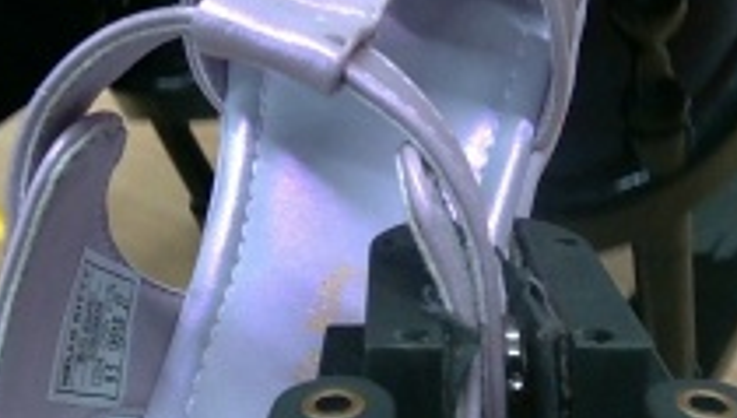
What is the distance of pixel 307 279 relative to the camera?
0.352 feet

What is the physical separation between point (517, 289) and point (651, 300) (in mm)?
140

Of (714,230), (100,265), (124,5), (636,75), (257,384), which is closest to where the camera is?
(257,384)

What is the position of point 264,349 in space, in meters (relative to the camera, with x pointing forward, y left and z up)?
(0.102, 0.014, -0.019)

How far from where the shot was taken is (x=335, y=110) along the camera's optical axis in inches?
4.50

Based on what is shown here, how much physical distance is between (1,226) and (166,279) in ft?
0.44

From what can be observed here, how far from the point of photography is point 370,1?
0.09 m

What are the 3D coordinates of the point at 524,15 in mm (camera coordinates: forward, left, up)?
(116, -24, 29)

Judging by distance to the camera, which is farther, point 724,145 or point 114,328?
point 724,145

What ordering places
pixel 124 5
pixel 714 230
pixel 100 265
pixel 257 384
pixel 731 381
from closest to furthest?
1. pixel 257 384
2. pixel 100 265
3. pixel 731 381
4. pixel 714 230
5. pixel 124 5

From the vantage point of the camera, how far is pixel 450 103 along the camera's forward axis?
11.9 cm

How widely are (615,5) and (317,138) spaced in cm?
8.1

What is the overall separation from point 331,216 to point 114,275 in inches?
1.46

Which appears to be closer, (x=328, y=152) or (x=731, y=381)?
(x=328, y=152)

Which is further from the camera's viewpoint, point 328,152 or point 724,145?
point 724,145

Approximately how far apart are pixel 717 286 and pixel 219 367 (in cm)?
21.7

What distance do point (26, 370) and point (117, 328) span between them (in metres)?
0.01

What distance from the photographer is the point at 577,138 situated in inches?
7.78

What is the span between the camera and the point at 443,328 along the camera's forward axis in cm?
8.1

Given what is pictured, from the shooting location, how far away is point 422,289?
0.09m

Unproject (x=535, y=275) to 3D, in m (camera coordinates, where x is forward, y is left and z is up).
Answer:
(0.090, -0.020, -0.008)

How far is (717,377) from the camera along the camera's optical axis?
0.24 meters

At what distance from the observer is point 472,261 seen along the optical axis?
8.6cm
